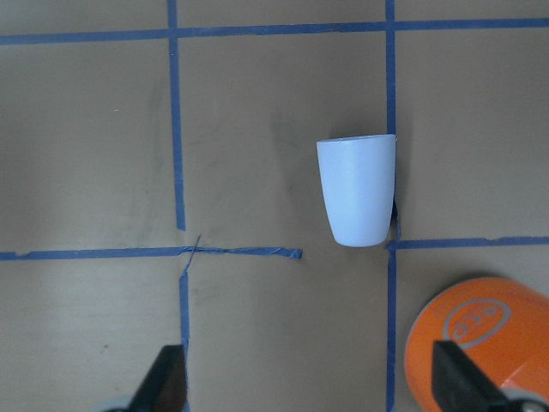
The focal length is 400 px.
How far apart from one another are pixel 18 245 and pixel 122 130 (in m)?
0.178

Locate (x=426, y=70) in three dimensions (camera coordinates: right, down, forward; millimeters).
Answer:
(165, -149, 434)

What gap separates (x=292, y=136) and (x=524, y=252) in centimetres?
29.4

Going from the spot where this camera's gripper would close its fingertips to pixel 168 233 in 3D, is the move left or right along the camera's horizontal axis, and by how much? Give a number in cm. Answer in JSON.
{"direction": "left", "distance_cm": 13.3}

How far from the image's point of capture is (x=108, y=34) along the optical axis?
1.416ft

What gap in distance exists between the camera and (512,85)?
435 mm

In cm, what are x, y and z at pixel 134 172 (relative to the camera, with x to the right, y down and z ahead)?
(-15.8, -3.8, 44.4)

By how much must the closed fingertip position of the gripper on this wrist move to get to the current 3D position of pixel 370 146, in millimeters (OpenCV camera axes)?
(75, -114, 208)

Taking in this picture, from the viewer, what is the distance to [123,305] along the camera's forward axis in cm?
45.8

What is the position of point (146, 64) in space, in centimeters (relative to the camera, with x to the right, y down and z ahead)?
(-14.1, -15.5, 43.4)

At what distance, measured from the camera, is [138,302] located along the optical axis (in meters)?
0.458

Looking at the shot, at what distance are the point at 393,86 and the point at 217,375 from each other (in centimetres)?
38.5

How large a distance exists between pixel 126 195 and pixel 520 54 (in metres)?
0.460

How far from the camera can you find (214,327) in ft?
1.510

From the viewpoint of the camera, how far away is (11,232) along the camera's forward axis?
1.477 ft

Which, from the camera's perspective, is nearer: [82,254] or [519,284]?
[519,284]

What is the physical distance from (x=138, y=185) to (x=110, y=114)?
84 millimetres

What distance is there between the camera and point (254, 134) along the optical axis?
44.1cm

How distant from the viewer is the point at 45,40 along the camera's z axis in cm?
43.2

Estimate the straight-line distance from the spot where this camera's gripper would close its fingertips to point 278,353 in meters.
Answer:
0.323

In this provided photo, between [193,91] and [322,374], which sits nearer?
[193,91]

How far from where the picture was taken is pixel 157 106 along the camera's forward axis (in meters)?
0.438

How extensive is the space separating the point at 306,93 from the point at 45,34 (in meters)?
0.292

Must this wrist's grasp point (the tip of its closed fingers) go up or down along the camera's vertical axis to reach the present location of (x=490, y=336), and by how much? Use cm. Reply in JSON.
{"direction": "down", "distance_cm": 5.4}
